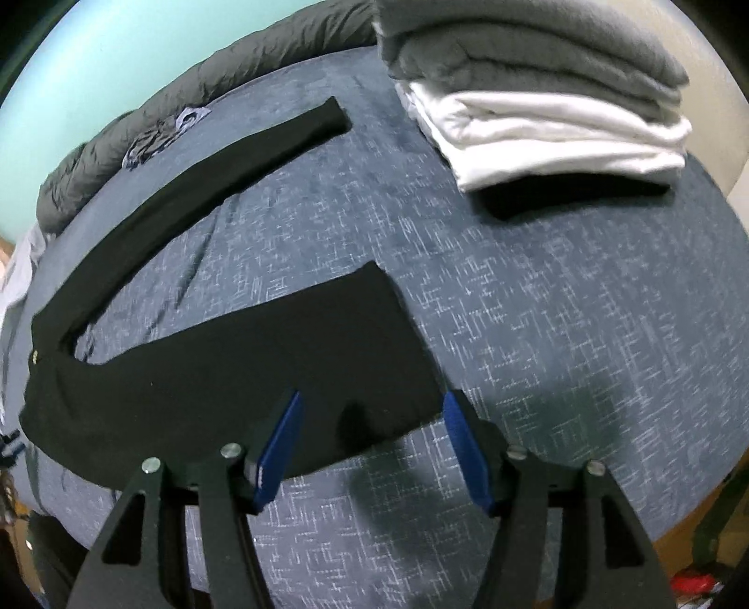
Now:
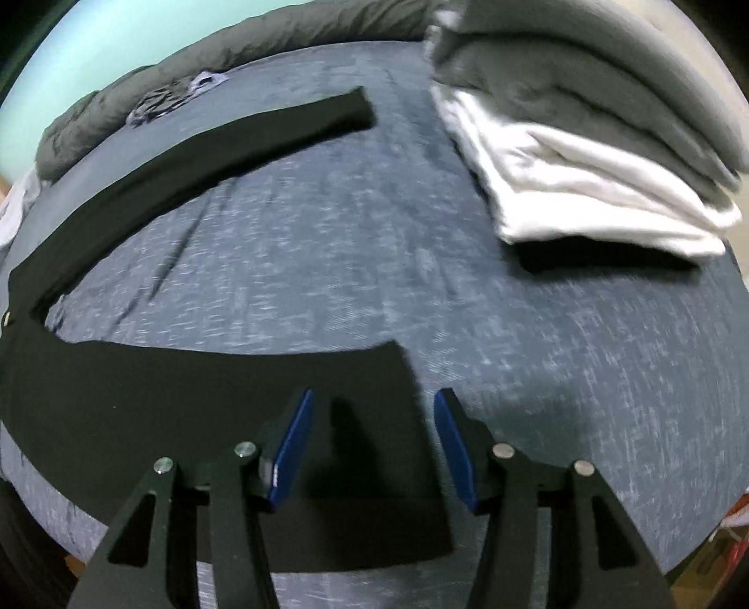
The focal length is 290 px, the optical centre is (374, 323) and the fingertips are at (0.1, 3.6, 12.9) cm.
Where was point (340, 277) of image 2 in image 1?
[337, 253]
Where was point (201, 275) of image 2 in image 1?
[220, 276]
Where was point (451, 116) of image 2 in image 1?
[411, 105]
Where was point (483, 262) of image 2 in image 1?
[456, 217]
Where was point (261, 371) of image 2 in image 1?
[282, 334]
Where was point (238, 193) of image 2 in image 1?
[242, 206]
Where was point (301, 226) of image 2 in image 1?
[299, 220]
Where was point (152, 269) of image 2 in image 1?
[174, 282]
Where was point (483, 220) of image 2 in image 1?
[451, 185]
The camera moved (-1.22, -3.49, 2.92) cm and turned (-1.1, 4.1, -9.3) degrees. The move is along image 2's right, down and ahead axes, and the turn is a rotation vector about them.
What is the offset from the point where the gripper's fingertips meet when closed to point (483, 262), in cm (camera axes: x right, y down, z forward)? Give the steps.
In image 1: (456, 217)
Lens distortion: too large to triangulate
Depth by eye ≈ 18.1 cm
Right of the camera ≈ 7.3 cm
Down from the camera ≈ -4.1 cm
Offset = (right, down, depth) − fingertips = (7.3, -4.1, 18.1) − (0.1, 3.6, 12.9) = (7.2, -7.7, 5.2) cm
Between the fingers? no
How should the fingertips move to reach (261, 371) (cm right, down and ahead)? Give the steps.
In image 1: (282, 334)
Lens distortion: small
Without the rotation = (282, 334) rotated by (1.1, -4.1, 9.3) degrees = (259, 312)
Disparity in y = 312 − 371 = -59 px
Pixels from centre = 312 − 323 = -11 px
Depth = (focal length × move down − pixels from centre × move ahead) ÷ disparity = (290 × (-3.49) − (-11) × 2.92) ÷ (-59) = (-1012.1 − (-32.12)) ÷ (-59) = -979.98 ÷ (-59) = 16.6 cm
Right of the camera ≈ -6.9 cm
Down from the camera ≈ 2.9 cm
Offset = (right, down, depth) − fingertips = (-6.9, 2.9, 16.6) − (0.1, 3.6, 12.9) = (-7.0, -0.7, 3.7) cm
Between the fingers? no
